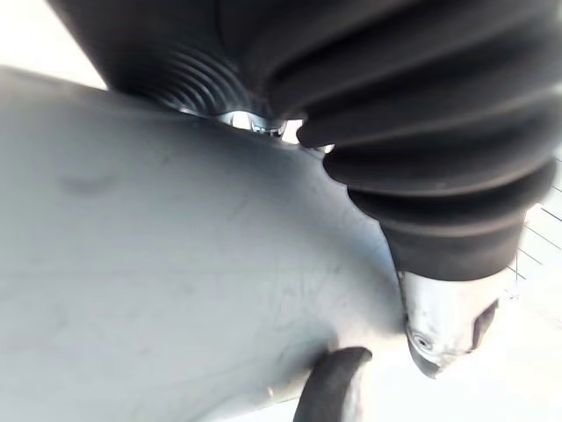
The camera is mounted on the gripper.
The surface at (182, 92) is at a depth of 73 mm.
The distance of the surface at (45, 263) from the surface at (261, 155) is about 59 mm.
The photo places the surface at (178, 372) at a depth of 70 mm.
From the lens, the surface at (261, 155) is about 84 mm away.
The depth of the surface at (189, 98) is 74 mm.
The surface at (226, 376) sits 77 mm from the camera.
Along the camera's viewing axis, the surface at (45, 263) is 57 mm out.
Seen from the camera, the surface at (157, 126) lies at a depth of 72 mm.
